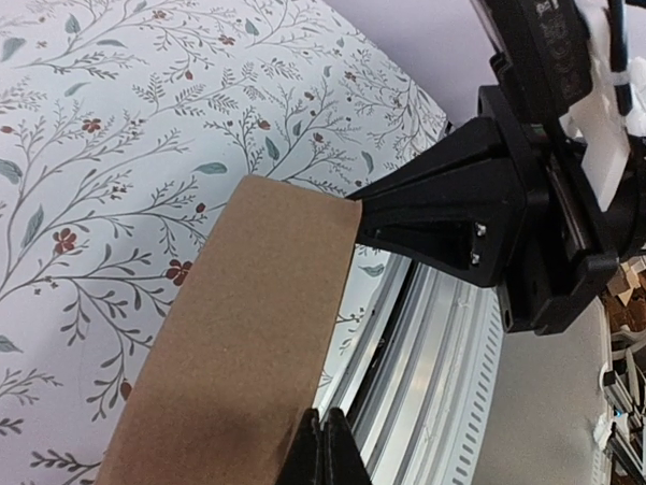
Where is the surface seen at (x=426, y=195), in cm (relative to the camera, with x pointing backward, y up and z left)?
(-13.4, 1.8, -3.9)

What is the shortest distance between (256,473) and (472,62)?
61.4cm

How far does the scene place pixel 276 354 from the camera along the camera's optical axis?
0.108 meters

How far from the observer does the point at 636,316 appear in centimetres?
197.7

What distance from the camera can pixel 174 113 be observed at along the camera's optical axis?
0.832 feet

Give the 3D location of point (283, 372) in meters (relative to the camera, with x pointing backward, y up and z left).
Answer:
(-0.105, -0.039, 0.012)

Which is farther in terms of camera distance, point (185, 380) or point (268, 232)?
point (268, 232)

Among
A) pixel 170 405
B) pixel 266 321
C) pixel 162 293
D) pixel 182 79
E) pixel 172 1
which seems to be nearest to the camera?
pixel 170 405

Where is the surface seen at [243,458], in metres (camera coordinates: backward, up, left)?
(-0.089, -0.060, 0.022)

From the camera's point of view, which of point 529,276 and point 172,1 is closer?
point 529,276

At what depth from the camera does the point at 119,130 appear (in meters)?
0.222

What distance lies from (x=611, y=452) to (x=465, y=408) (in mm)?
480

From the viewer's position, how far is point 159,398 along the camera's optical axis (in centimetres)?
9.3

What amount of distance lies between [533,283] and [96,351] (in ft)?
0.681

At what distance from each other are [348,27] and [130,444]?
57.2 cm

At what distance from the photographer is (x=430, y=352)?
29.6cm

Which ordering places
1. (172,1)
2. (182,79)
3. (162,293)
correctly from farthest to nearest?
(172,1)
(182,79)
(162,293)

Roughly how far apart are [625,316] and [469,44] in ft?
7.421

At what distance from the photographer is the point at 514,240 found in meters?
0.123

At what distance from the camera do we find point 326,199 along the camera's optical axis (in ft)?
0.487

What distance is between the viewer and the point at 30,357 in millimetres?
140

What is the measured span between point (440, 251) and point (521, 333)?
32.0 cm

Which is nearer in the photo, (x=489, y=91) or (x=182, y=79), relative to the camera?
(x=489, y=91)
